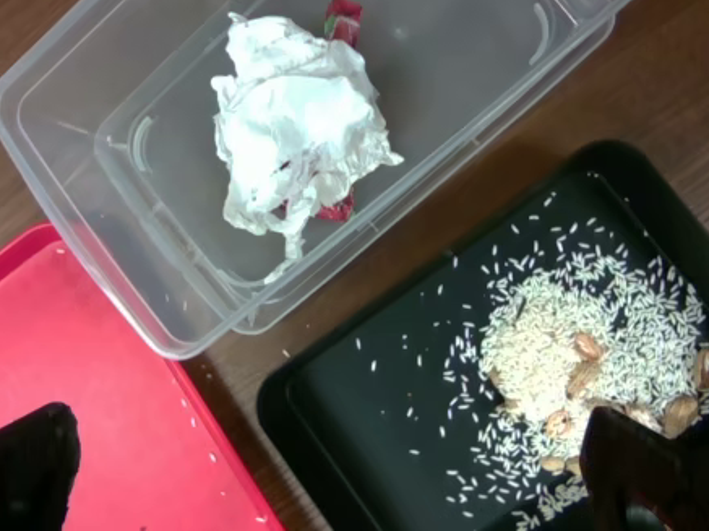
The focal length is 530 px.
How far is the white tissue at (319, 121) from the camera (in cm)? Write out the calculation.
Real size ≈ 10.0 cm
Opposite edges: (223, 159), (375, 99)
Size in pixels = √((375 - 223)² + (159 - 99)²) = 163 px
Depth = focal length · real size / size in pixels = 530 · 10.0 / 163 = 32.5 cm
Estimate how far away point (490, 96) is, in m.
0.341
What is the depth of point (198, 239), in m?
0.367
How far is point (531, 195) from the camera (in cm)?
33.3
